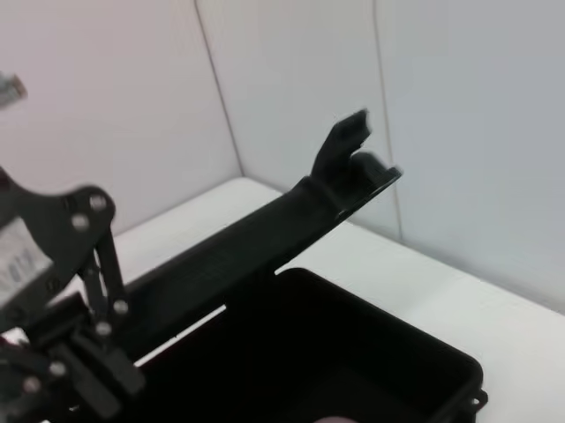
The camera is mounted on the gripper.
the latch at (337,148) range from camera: 292 millimeters
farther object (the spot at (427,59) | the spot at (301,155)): The spot at (301,155)
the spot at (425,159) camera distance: 605 millimeters
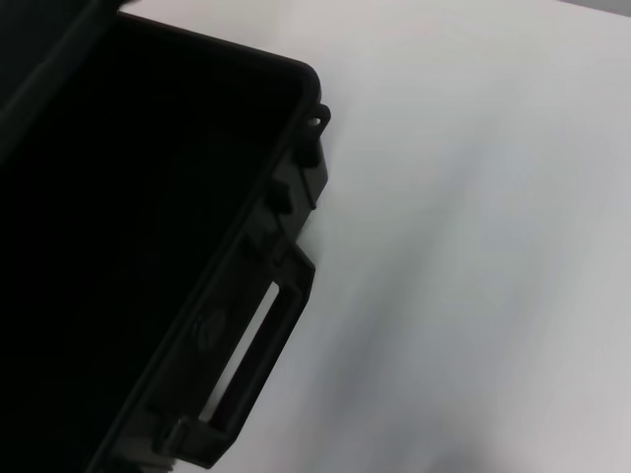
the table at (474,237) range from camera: 360 millimeters
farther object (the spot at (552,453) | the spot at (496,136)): The spot at (496,136)
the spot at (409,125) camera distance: 389 millimeters
